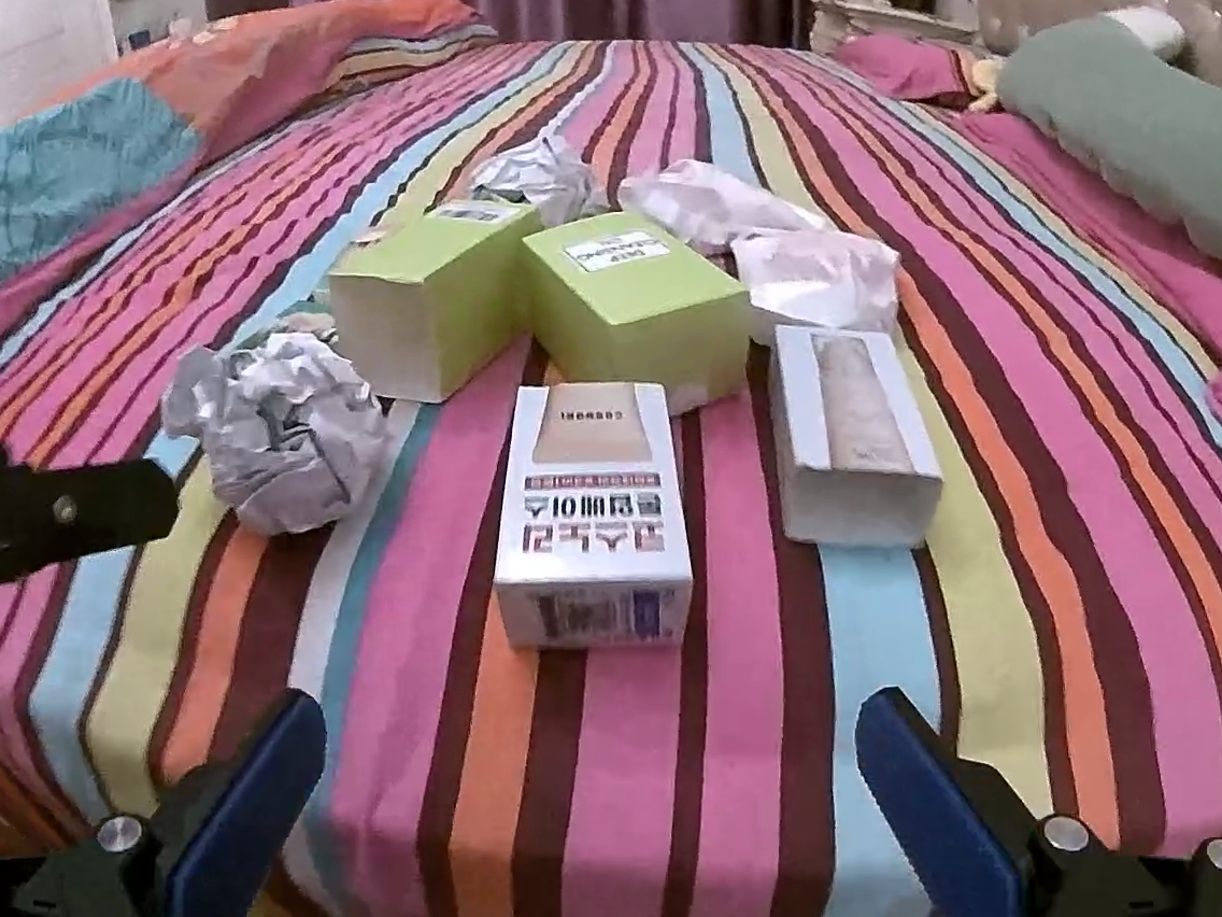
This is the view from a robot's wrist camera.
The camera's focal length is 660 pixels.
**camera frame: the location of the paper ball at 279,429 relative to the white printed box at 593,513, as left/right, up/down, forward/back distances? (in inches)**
Left by 3.7 inches, then up by 1.0 inches, then forward by 0.4 inches.

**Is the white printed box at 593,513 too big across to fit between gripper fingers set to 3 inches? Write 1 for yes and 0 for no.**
0

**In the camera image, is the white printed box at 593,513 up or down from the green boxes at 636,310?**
Down.

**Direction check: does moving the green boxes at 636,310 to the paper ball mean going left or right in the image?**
Left.

